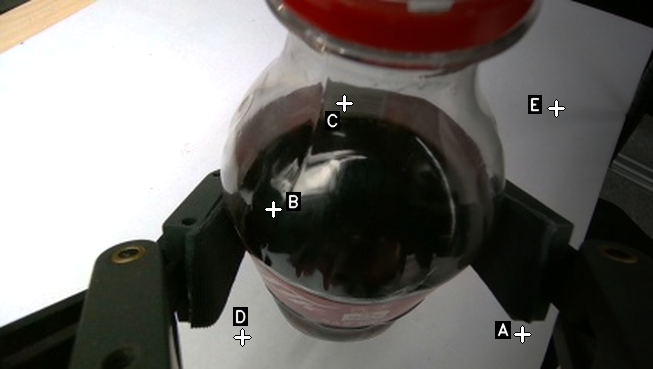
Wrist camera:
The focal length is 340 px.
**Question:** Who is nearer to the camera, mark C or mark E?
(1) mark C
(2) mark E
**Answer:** (1)

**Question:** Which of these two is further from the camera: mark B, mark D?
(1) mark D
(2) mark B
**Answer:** (1)

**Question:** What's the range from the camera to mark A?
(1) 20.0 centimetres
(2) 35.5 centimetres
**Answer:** (1)

